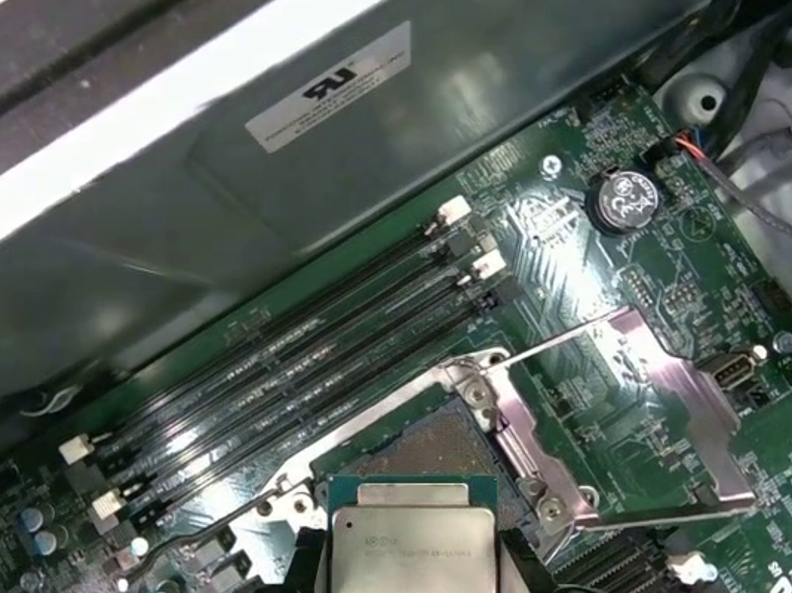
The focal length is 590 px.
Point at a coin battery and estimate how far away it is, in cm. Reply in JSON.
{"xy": [623, 194], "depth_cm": 19.7}
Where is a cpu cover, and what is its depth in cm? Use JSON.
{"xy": [690, 401], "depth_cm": 14.7}
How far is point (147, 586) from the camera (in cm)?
20.0
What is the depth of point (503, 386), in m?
0.19
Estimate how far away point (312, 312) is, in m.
0.20
